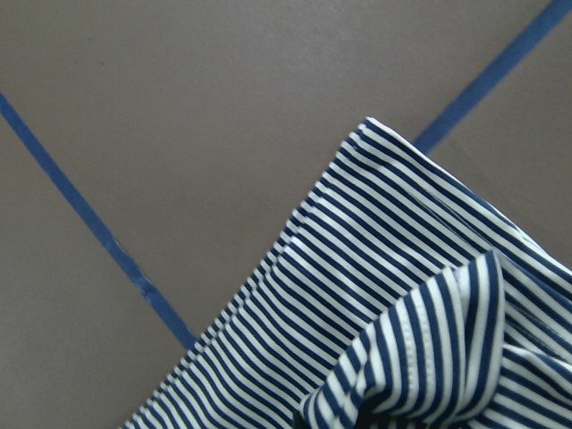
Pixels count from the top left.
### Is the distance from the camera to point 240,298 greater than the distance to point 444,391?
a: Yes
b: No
a

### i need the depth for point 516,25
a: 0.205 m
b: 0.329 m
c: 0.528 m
a

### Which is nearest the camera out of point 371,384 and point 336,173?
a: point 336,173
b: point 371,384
b

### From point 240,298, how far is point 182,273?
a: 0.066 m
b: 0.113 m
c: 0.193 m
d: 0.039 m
d

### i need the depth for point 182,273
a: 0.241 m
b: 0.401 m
a

